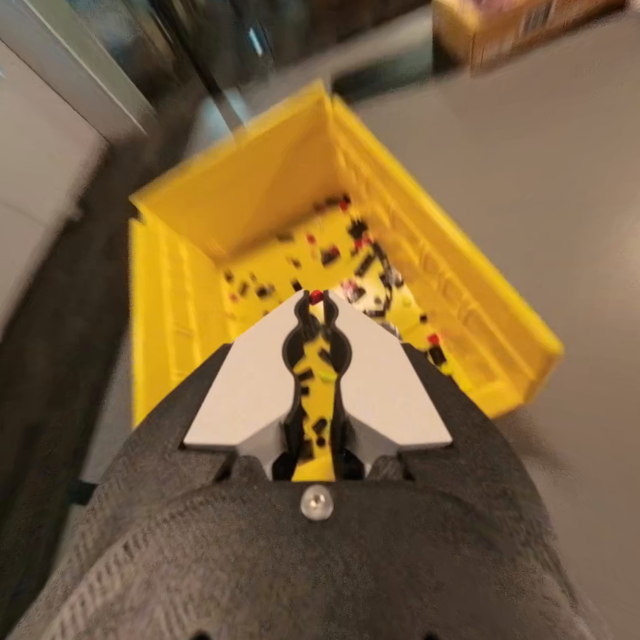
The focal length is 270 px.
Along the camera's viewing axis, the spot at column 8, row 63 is 1989 mm out.
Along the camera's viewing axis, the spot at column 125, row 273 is 1616 mm out.
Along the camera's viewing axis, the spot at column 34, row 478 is 1197 mm out.
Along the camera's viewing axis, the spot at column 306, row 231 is 312 mm out.
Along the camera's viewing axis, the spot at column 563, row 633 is 37 mm out.
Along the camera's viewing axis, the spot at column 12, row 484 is 1226 mm out.
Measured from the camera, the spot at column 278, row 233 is 326 mm away.
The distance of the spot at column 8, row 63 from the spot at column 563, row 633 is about 3615 mm.
